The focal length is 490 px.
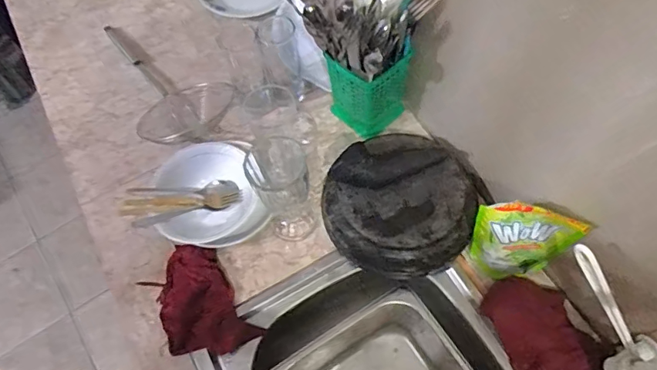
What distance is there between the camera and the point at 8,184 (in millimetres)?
1842

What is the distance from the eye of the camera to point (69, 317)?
153.3cm

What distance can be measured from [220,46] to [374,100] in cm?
34.6

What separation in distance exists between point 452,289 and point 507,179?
183 mm

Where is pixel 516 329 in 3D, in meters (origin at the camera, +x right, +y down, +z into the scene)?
(0.260, 0.200, 0.676)

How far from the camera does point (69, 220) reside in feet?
5.613

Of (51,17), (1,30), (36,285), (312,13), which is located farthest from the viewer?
(1,30)

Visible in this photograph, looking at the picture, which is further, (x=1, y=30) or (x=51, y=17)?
(x=1, y=30)

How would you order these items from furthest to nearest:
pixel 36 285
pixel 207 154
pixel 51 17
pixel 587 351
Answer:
1. pixel 36 285
2. pixel 51 17
3. pixel 207 154
4. pixel 587 351

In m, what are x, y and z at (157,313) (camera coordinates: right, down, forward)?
(-0.257, 0.193, 0.735)

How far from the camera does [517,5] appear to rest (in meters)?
0.586

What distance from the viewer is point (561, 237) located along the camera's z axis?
62.4 centimetres

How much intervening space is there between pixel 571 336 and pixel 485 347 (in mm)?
110

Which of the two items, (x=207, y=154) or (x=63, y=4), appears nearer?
(x=207, y=154)

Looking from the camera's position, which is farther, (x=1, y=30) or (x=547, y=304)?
(x=1, y=30)

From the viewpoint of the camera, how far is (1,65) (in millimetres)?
1854

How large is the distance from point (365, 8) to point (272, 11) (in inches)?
12.33

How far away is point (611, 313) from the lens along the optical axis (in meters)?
0.543

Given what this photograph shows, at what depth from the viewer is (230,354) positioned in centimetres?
69.5

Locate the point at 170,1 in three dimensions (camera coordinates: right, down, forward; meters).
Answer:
(-0.335, -0.389, 1.033)

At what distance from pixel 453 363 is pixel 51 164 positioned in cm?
165.2

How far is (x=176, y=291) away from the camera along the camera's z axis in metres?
0.716

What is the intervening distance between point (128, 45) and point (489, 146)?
73.4 centimetres
